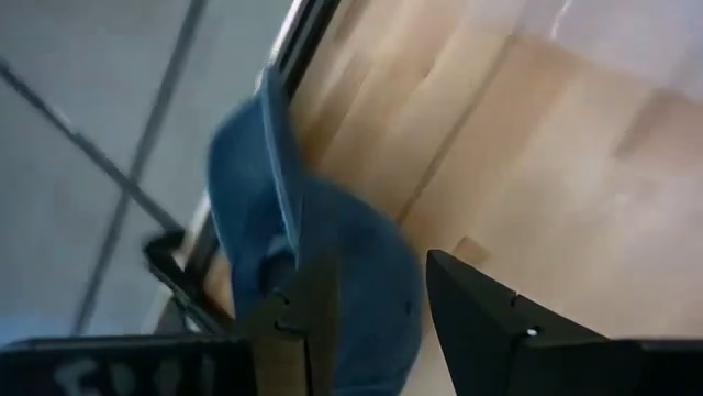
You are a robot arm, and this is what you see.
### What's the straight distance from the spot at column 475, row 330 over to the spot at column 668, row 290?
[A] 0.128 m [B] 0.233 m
[B] 0.233 m

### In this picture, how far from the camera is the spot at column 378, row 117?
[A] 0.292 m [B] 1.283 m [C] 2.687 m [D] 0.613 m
[A] 0.292 m

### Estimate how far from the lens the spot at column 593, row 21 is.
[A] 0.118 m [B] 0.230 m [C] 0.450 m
[B] 0.230 m

